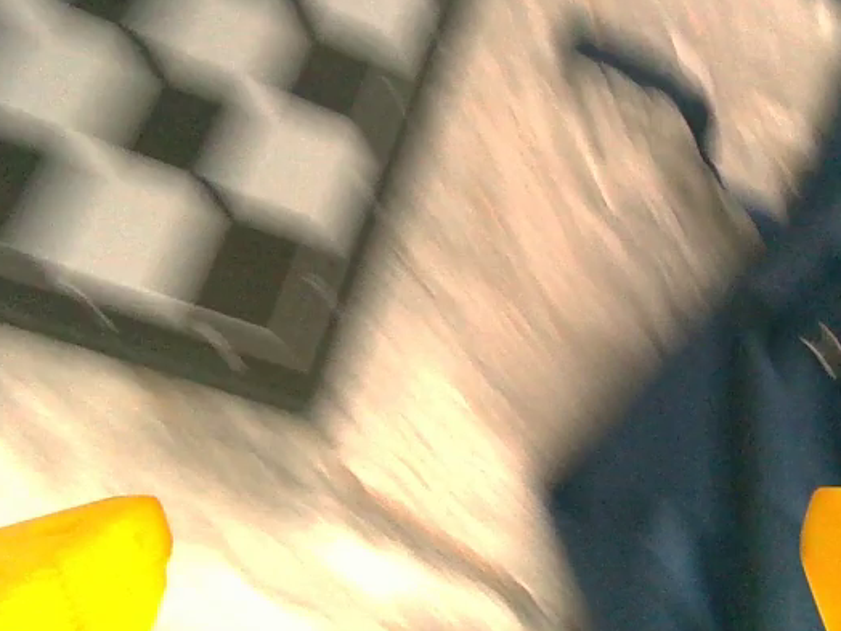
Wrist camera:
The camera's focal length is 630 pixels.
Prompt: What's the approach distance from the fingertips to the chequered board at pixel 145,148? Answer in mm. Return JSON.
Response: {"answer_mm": 129}

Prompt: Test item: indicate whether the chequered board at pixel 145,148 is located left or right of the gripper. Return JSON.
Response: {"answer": "left"}

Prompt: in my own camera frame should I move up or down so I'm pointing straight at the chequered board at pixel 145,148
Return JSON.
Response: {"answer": "up"}

